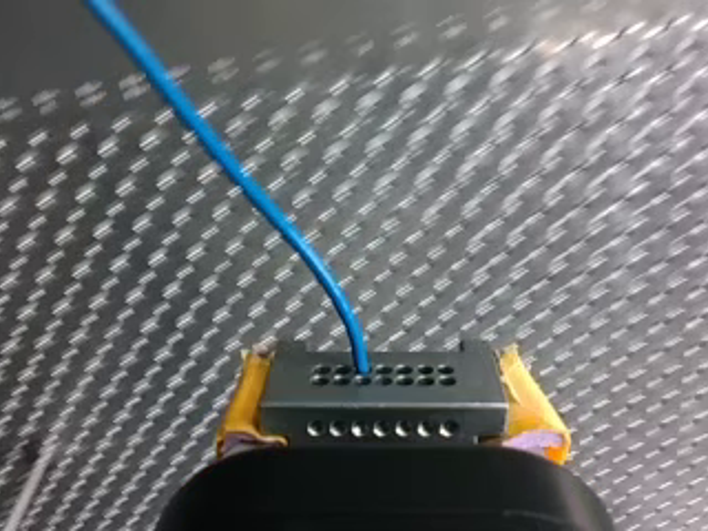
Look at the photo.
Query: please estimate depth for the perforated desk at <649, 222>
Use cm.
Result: about 32.8cm
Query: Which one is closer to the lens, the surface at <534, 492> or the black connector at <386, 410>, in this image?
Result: the surface at <534, 492>
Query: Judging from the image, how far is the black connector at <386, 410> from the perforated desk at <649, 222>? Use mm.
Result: about 266mm
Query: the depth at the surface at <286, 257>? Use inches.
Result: about 13.3in
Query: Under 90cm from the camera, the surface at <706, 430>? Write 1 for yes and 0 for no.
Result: 1
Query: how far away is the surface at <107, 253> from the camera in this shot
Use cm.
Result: about 33.8cm
